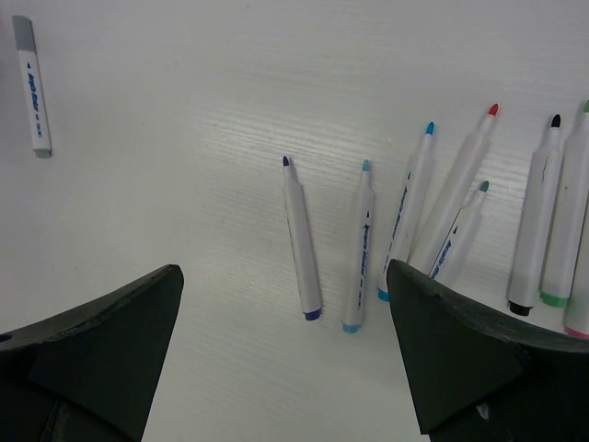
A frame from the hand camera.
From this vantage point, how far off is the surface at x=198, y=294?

about 28.2 centimeters

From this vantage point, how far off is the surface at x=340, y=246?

about 24.3 centimeters

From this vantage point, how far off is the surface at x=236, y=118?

about 25.9 centimeters

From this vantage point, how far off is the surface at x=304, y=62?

about 24.0 centimeters

